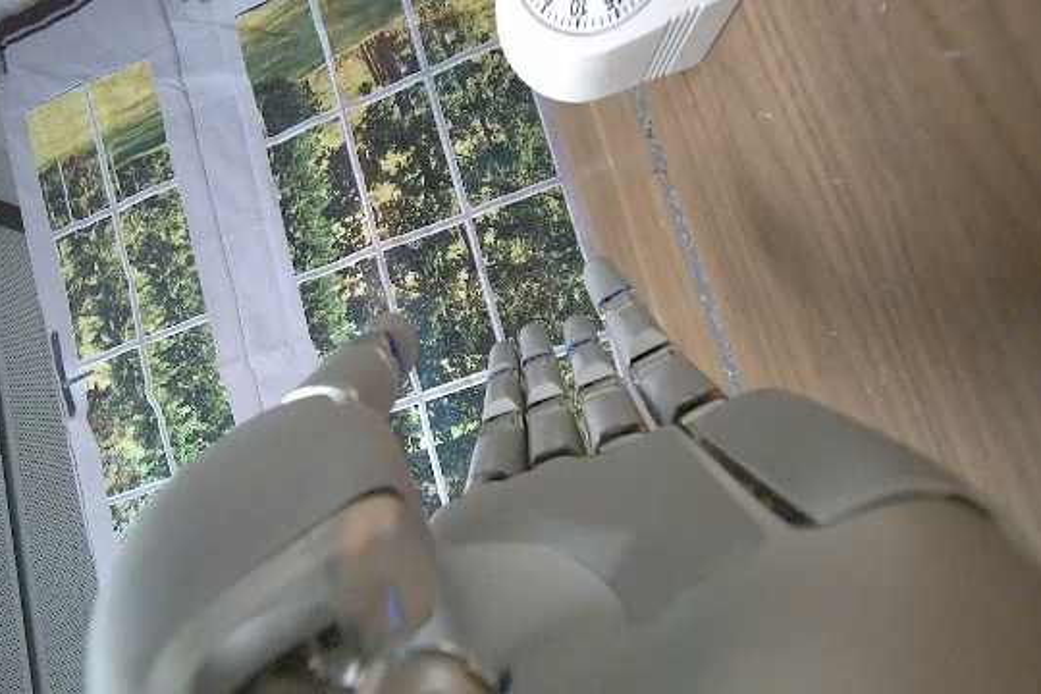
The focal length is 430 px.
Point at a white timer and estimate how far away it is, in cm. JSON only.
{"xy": [619, 39], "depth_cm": 17.2}
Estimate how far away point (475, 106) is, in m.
0.59
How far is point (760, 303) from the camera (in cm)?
21.1
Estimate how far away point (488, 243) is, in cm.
57.8
